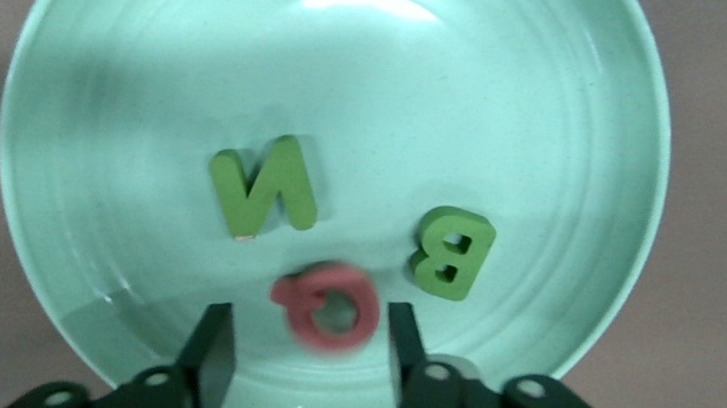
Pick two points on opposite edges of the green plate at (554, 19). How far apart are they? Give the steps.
True span ≈ 19.2 cm
Opposite edges: (22, 263), (639, 6)
Span in pixels = √((639 − 22)² + (263 − 6)²) = 668 px
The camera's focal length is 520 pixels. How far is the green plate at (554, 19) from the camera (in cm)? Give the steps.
Depth = focal length × true span ÷ span in pixels = 520 × 19.2 ÷ 668 = 14.9 cm
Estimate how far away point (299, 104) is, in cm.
16.7
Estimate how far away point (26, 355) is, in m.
0.187
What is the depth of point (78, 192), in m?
0.163
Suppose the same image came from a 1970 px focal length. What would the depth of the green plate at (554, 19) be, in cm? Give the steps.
Depth = focal length × true span ÷ span in pixels = 1970 × 19.2 ÷ 668 = 56.6 cm
